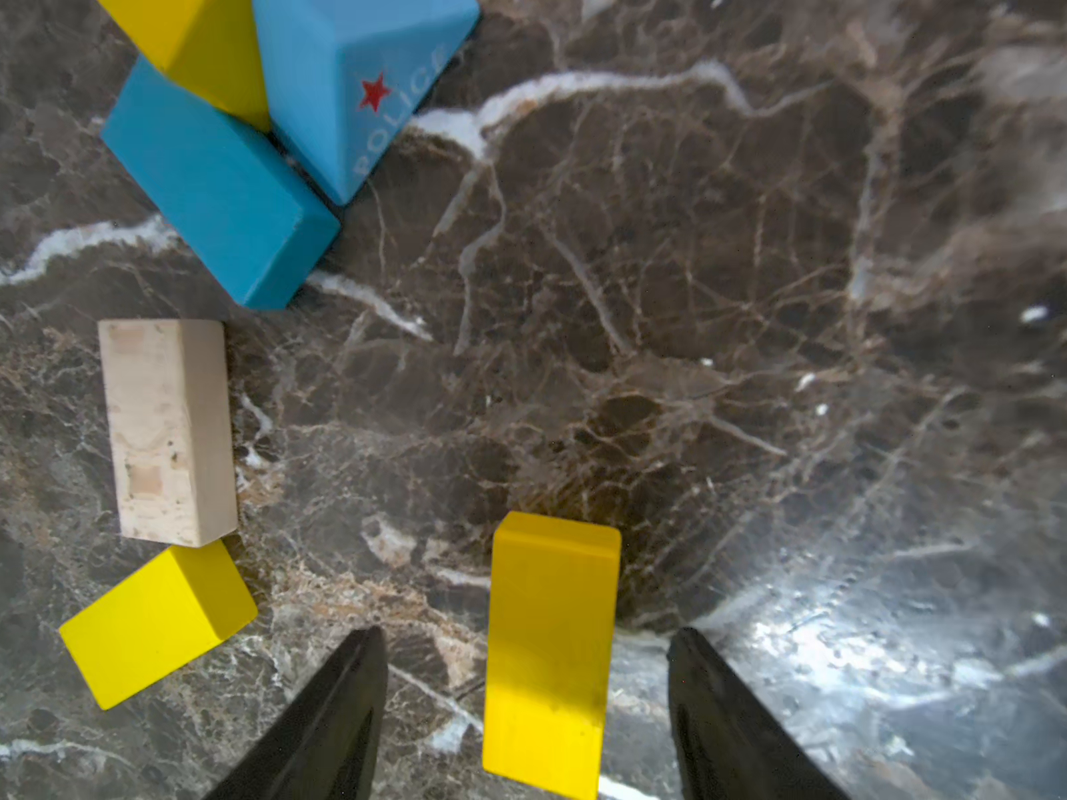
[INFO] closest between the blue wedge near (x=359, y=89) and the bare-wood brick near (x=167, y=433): the blue wedge
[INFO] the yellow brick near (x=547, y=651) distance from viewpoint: 9 centimeters
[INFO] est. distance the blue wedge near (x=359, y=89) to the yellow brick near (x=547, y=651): 12 centimeters
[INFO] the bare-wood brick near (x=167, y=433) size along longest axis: 6 centimeters
